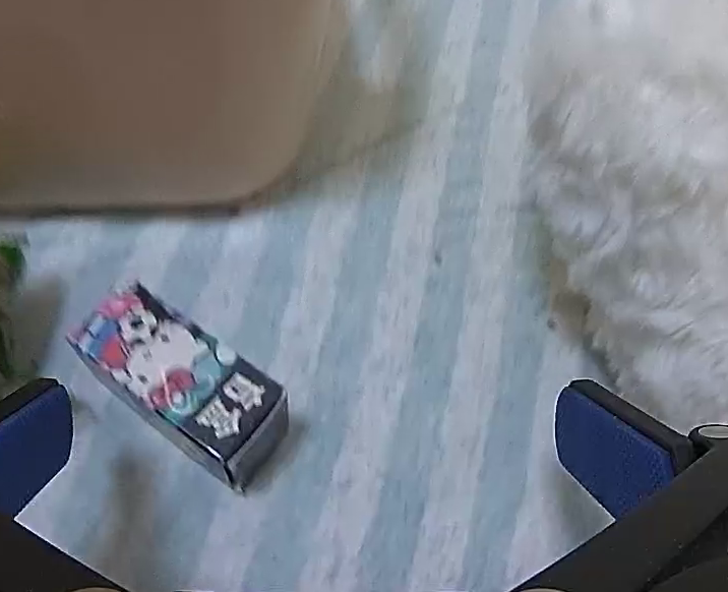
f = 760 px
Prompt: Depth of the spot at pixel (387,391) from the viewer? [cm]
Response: 19.9cm

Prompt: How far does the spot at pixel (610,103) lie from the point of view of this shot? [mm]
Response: 158mm

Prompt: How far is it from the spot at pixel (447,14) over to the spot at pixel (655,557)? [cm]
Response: 26.7cm

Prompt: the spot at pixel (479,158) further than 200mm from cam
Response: yes

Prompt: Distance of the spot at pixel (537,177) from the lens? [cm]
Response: 18.3cm

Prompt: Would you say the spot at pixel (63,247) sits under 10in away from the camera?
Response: yes

